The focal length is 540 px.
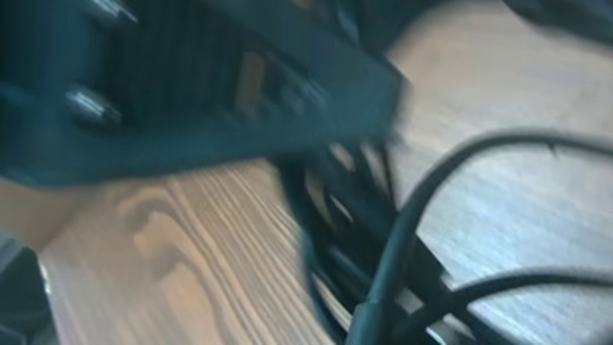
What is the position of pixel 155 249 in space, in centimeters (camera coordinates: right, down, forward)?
(-17.5, 9.1, 65.1)

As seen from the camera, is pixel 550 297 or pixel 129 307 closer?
pixel 550 297

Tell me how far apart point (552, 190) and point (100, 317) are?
51.3cm

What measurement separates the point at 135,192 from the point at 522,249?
569 millimetres

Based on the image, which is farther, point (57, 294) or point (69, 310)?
point (57, 294)

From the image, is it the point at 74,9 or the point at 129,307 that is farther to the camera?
the point at 129,307

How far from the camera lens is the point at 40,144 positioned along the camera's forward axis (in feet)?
0.38

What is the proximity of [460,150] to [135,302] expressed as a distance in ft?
1.29

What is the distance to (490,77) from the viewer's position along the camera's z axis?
47.1 cm

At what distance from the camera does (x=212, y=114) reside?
115 mm

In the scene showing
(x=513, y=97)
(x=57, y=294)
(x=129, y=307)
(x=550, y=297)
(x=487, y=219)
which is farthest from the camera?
(x=57, y=294)

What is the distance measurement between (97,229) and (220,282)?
32.1 centimetres

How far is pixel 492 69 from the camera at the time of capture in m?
0.48

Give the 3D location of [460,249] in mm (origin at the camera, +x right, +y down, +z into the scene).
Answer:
(113, 56, 385)

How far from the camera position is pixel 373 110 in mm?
110

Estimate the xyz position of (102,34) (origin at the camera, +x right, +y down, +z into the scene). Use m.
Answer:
(-0.041, -0.028, 0.114)

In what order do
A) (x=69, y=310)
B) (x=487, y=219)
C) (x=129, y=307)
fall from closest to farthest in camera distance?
(x=487, y=219) → (x=129, y=307) → (x=69, y=310)

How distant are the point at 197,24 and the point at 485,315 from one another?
0.30 meters

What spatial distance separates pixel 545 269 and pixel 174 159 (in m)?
0.29

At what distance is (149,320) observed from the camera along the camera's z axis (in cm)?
57.6

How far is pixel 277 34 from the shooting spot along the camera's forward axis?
0.11m

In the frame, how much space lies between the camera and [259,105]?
0.11 metres

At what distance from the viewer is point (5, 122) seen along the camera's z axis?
0.379ft
